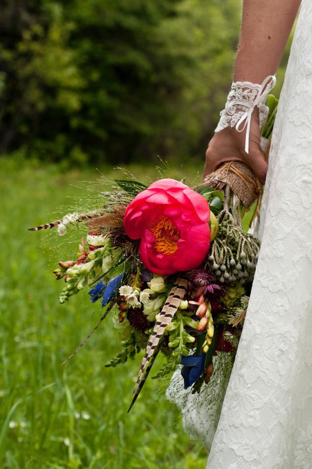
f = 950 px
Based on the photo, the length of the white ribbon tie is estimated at 0.11 meters.
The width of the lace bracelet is 0.06 meters.
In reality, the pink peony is 0.11 meters wide.
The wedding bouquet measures 0.28 meters across.
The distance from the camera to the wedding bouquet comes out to 1.16 meters.
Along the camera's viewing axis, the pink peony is 1.16 meters out.
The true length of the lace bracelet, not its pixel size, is 0.11 meters.
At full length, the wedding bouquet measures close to 0.42 meters.
